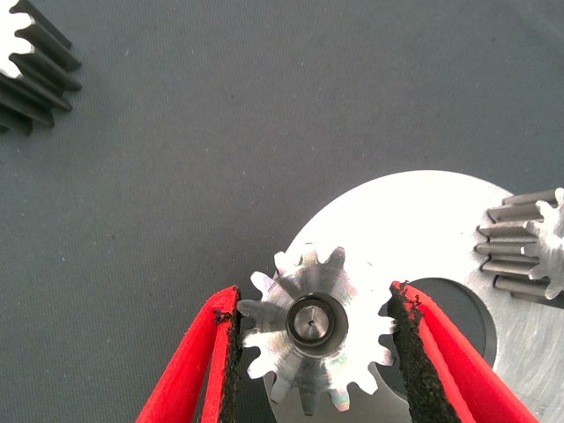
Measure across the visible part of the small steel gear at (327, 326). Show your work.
Physical size ≈ 3.7 cm
Edge pixels: (242, 338), (390, 318)
Size in the image = √((390 - 242)² + (338 - 318)²) = 149 px
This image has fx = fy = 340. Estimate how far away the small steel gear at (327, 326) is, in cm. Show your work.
Depth = focal length × physical size / size in the image = 340 × 3.7 / 149 = 8.4 cm
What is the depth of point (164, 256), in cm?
14.3
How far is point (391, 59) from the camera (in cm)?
15.5
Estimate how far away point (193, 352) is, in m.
0.07
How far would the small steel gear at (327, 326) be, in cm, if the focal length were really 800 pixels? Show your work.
Depth = focal length × physical size / size in the image = 800 × 3.7 / 149 = 19.9 cm
